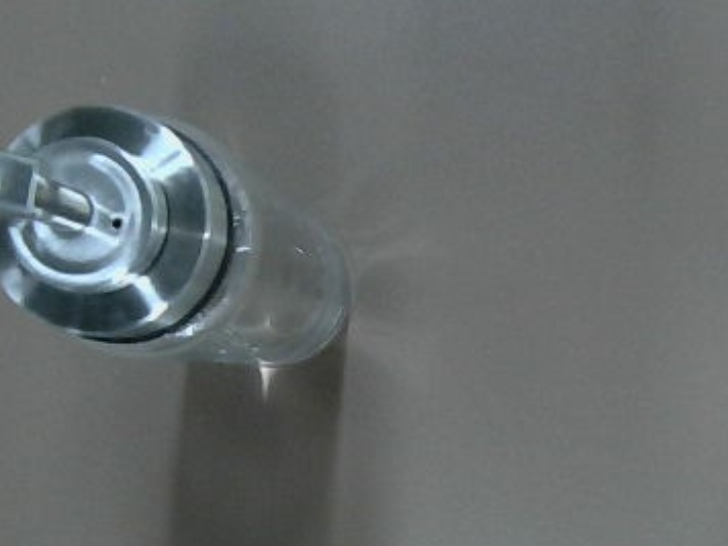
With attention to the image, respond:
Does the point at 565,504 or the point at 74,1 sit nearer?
the point at 565,504

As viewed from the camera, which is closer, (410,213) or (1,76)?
(410,213)

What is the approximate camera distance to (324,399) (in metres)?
0.371

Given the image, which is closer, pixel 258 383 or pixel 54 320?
pixel 54 320

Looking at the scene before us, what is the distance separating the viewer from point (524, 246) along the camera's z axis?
366mm

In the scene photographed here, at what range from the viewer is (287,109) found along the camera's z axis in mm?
382

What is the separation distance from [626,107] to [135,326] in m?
0.228

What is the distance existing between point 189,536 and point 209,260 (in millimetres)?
189

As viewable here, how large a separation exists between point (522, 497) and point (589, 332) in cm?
6.9

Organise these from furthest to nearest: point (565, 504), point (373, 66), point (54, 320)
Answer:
point (373, 66) > point (565, 504) > point (54, 320)

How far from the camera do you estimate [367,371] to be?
36.9 cm

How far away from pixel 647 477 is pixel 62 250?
23.9 centimetres

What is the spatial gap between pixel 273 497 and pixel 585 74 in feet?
0.673

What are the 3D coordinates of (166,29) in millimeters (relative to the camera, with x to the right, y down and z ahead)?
(-77, -95, 392)

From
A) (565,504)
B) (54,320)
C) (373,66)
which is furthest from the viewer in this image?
(373,66)

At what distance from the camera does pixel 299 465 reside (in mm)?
369

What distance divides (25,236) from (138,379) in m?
0.179

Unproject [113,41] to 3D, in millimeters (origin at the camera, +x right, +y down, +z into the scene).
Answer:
(-98, -91, 394)

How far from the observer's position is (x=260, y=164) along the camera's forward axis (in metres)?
0.382

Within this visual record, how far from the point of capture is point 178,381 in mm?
379

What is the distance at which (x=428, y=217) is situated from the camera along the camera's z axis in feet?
1.219

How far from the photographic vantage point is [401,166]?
14.75 inches

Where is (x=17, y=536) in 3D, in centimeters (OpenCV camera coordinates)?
(-13.7, 10.5, 38.0)
